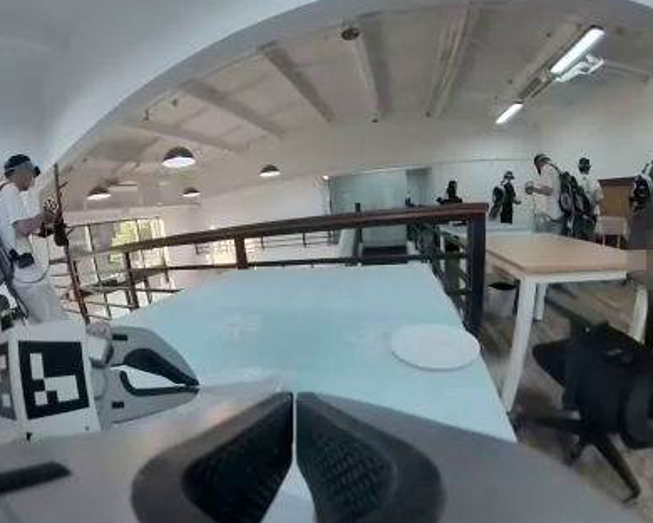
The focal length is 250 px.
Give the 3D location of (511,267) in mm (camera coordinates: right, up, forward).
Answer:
(843, -22, 1035)

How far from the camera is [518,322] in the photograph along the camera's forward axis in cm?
97.1

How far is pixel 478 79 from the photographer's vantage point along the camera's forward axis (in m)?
3.911

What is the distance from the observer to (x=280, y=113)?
5.461 metres

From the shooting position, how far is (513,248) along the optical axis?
1.291 meters

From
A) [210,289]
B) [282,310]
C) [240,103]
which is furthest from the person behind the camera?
[240,103]

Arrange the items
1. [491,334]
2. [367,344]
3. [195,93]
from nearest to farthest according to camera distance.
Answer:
[367,344], [491,334], [195,93]

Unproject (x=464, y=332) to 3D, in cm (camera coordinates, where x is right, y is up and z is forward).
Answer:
(26.3, -13.2, 44.4)

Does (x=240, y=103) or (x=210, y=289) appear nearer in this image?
(x=210, y=289)

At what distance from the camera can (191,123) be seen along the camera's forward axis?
4760 mm

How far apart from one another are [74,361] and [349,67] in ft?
17.540

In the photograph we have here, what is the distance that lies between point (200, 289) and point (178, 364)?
823 mm

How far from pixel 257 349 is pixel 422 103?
6669 millimetres

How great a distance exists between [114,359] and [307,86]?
5631 mm

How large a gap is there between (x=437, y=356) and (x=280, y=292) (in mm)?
573

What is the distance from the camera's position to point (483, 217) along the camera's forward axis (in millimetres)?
1062

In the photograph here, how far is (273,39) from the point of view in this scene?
1229mm

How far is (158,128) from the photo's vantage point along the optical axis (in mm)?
4229

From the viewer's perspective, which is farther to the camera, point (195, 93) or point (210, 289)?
point (195, 93)

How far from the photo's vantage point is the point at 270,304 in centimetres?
73.7

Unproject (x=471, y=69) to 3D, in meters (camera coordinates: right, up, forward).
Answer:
(2.644, 3.372, 3.612)

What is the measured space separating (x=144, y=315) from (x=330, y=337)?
0.613 metres

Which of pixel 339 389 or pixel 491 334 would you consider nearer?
pixel 339 389
